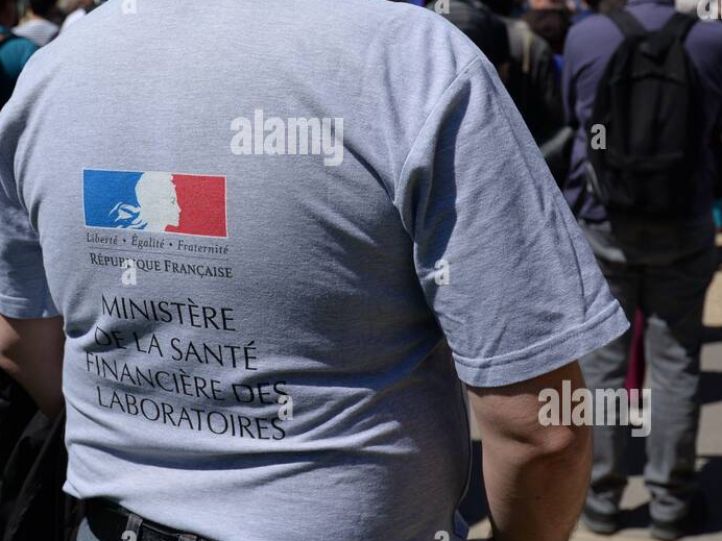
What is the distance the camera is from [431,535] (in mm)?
1603

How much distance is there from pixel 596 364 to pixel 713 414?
5.62 ft

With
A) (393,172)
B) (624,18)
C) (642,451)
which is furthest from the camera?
(642,451)

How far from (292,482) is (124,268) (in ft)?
1.22

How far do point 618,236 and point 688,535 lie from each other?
1.22 meters

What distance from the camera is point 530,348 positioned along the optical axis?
4.70 feet

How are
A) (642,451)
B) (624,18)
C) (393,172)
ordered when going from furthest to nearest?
1. (642,451)
2. (624,18)
3. (393,172)

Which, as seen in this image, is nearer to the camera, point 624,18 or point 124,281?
point 124,281

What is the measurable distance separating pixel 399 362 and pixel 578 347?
0.78 ft

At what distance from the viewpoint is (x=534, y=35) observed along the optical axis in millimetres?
5388

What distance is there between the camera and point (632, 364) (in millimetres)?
5350

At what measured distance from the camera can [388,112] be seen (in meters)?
1.37

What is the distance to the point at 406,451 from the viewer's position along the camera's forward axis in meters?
1.53

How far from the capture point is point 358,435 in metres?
1.50

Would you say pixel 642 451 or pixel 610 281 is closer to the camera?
pixel 610 281

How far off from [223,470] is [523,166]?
1.89ft

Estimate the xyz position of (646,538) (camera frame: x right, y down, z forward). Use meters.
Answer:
(1.12, 1.06, 4.61)

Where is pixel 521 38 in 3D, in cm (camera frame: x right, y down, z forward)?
(76, -111, 531)

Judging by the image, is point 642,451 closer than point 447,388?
No

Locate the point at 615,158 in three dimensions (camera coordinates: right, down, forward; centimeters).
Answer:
(99, -44, 442)

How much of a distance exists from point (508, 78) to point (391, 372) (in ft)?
12.8

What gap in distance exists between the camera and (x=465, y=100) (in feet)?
4.48

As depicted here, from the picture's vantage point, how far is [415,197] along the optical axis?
1.40 m
